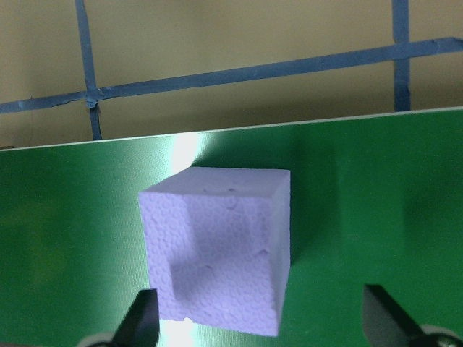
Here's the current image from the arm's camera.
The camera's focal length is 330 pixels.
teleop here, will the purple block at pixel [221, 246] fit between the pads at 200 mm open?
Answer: Yes
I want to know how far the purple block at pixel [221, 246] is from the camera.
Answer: About 145 mm
